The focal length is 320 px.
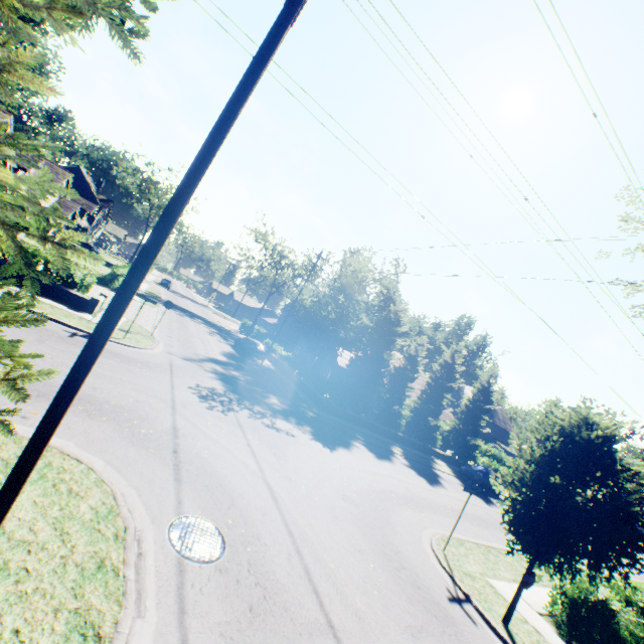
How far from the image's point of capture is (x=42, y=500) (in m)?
5.03

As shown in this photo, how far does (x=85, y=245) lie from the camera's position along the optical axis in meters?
45.6

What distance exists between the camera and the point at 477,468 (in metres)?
27.5

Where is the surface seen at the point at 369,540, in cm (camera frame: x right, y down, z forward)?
(137, 626, 920)

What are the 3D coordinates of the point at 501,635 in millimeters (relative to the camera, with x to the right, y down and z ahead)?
(4436, 7742, 7953)

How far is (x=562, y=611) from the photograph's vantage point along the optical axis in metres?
9.86

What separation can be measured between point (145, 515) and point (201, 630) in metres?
2.23

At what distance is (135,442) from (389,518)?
28.9 feet

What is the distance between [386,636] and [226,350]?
80.1 ft

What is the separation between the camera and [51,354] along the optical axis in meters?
10.2

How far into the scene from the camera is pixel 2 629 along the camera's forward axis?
132 inches

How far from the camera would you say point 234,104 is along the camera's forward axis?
14.5 feet

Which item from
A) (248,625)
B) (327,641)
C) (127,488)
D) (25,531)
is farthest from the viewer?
(127,488)

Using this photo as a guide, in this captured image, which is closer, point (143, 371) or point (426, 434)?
point (143, 371)

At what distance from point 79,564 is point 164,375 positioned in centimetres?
994

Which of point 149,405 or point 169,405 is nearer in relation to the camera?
point 149,405

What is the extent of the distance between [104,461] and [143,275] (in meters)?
4.81

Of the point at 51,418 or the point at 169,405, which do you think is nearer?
the point at 51,418

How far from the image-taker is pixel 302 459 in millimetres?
12609

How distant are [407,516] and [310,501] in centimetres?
507

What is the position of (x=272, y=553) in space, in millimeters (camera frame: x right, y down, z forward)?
(-1031, 4800, 6664)

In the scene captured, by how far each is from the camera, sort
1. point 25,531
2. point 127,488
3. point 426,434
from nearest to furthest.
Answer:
point 25,531 → point 127,488 → point 426,434

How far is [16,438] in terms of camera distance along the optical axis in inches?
236
